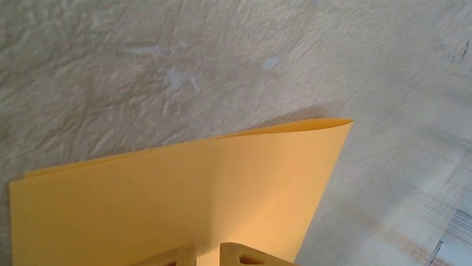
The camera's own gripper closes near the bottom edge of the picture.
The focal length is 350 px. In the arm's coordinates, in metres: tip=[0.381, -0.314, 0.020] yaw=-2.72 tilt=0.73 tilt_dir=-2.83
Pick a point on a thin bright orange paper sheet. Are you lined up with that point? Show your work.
Thin bright orange paper sheet: at (88, 218)
Where the gripper would land if it went straight down: (199, 254)
Offset right in the image ≈ -0.027 m
Offset up in the image ≈ 0.030 m
Image right, in the arm's axes = (cos(yaw), sin(yaw)) = (cos(-2.72), sin(-2.72)) = (-0.912, -0.409)
Image up, in the arm's axes = (-sin(yaw), cos(yaw)) = (0.409, -0.912)
Move = offset right × image right + offset up × image up = -0.027 × (-0.912, -0.409) + 0.030 × (0.409, -0.912) = (0.037, -0.016) m
Goal = tip + move = (0.381, -0.314) + (0.037, -0.016) = (0.418, -0.330) m
Length of the move = √(0.037² + (-0.016)²) = 0.040 m
Lined up (within 0.02 m)? 0.040 ≥ 0.02, so no
